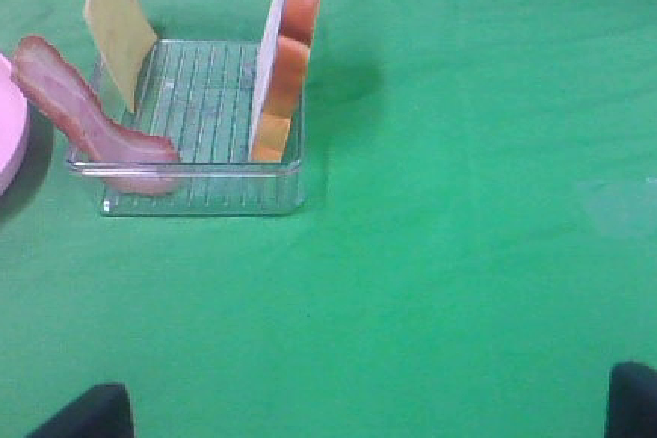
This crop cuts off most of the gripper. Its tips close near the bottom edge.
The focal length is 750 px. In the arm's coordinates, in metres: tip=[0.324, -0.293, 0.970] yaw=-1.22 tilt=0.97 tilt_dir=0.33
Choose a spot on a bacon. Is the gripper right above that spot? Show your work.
Bacon: pixel (43, 74)
Where the gripper would land: below the image
Gap right in the image ~ -0.161 m
Gap up in the image ~ 0.264 m
Image right, in the arm's axes = (cos(yaw), sin(yaw)) = (cos(-1.22), sin(-1.22)) = (0.344, -0.939)
Image up, in the arm's axes = (-sin(yaw), cos(yaw)) = (0.939, 0.344)
Move = gap right * image right + gap up * image up = -0.161 * (0.344, -0.939) + 0.264 * (0.939, 0.344) = (0.193, 0.242) m
Target = tip + move = (0.324, -0.293) + (0.193, 0.242) = (0.517, -0.051) m
Distance to move = sqrt(0.193**2 + 0.242**2) = 0.310 m
Lined up (within 0.02 m)? 0.310 >= 0.02, so no
